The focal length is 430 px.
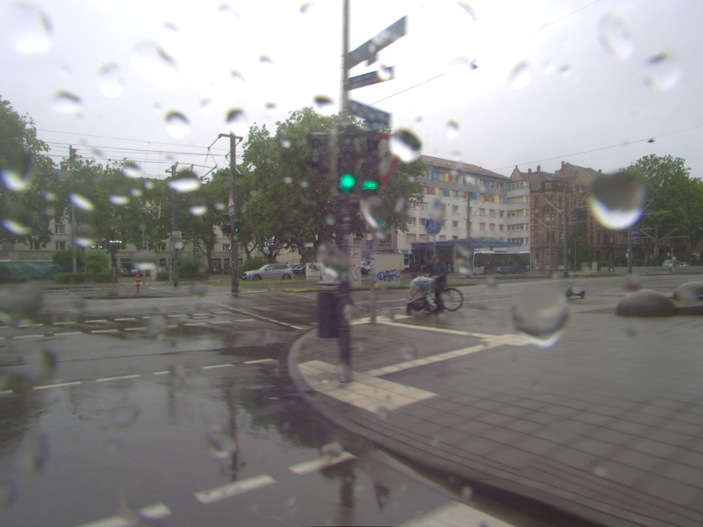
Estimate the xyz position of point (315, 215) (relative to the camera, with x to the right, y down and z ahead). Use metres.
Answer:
(-4.23, -5.37, 50.48)

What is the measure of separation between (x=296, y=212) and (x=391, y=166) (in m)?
43.4

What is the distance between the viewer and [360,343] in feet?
27.3

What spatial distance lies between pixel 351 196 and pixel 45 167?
252ft

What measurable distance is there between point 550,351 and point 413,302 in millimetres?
5961

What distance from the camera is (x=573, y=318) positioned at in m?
10.7

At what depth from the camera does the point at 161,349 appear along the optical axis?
790cm

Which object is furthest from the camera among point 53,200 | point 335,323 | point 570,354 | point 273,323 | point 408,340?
point 53,200

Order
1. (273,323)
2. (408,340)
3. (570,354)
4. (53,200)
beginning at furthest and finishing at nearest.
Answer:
(53,200) → (273,323) → (408,340) → (570,354)

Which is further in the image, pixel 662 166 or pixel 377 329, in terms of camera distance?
pixel 662 166

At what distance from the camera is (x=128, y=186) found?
207ft

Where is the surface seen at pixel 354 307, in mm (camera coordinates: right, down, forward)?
(41, 570, 5777)

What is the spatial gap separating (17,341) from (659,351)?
37.0 ft

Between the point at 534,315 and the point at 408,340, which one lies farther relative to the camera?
the point at 534,315

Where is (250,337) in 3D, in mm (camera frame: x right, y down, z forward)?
(-2176, 1528, 9248)

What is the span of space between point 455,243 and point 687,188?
151ft

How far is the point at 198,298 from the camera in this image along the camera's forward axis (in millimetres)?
17235

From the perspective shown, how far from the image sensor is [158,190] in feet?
233

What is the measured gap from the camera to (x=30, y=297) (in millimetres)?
18036

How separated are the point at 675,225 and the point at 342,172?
9316 centimetres

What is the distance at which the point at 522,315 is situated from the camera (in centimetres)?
1190

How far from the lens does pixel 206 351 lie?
7888 millimetres

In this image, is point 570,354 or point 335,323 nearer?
point 335,323
